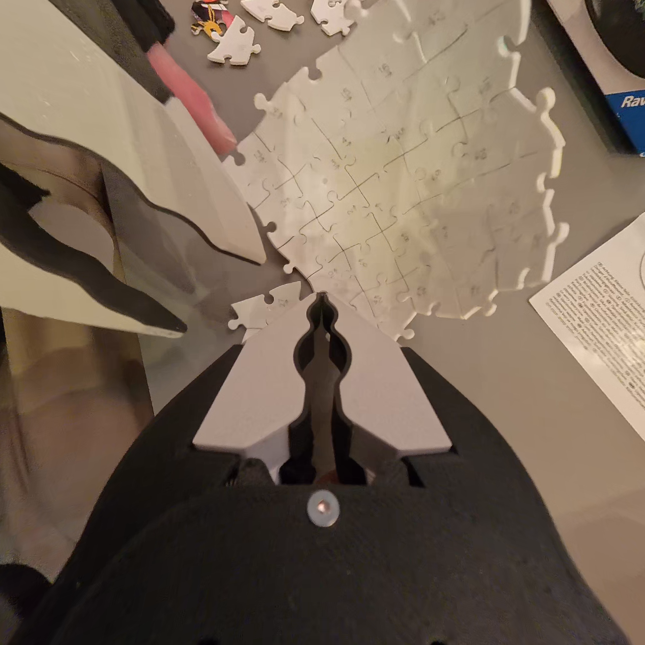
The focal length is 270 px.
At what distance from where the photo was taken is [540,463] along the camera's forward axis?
5.80 inches

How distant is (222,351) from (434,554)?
0.431ft

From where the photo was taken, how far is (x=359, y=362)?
0.089 meters

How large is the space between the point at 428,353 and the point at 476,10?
0.444 ft

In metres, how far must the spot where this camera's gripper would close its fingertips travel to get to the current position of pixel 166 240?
0.099

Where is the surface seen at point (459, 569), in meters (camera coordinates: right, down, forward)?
(0.022, 0.039, 0.043)

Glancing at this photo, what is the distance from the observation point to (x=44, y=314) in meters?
0.093

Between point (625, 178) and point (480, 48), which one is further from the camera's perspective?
point (625, 178)

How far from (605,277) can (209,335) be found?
24.2 cm

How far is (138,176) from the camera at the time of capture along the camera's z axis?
7.5cm

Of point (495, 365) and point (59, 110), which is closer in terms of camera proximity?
point (59, 110)

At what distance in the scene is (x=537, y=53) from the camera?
7.90 inches

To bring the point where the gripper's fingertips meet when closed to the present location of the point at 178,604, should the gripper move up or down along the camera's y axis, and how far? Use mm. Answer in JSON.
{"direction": "down", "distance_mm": 55}

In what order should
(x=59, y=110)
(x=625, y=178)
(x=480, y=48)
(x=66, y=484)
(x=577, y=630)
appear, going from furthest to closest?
(x=625, y=178)
(x=66, y=484)
(x=480, y=48)
(x=59, y=110)
(x=577, y=630)

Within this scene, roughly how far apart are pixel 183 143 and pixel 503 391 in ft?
0.605

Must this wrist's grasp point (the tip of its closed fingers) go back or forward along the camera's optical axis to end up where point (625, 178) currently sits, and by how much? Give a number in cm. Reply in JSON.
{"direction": "forward", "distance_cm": 3.1}

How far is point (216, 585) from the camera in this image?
41 millimetres

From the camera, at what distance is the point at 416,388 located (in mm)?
79

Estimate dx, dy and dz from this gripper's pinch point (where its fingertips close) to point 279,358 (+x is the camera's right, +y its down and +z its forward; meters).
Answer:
(-0.015, 0.027, -0.063)

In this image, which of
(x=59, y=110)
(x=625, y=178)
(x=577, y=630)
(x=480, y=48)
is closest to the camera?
(x=577, y=630)

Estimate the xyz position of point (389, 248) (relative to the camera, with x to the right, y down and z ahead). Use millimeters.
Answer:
(35, -39, 142)

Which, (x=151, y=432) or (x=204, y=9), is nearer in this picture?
(x=151, y=432)

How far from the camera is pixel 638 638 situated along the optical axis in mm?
133

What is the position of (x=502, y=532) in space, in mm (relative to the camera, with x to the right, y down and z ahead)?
(33, 39, 50)

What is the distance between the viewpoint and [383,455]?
65 mm

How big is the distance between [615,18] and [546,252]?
8.38 inches

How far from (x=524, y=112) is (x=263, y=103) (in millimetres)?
103
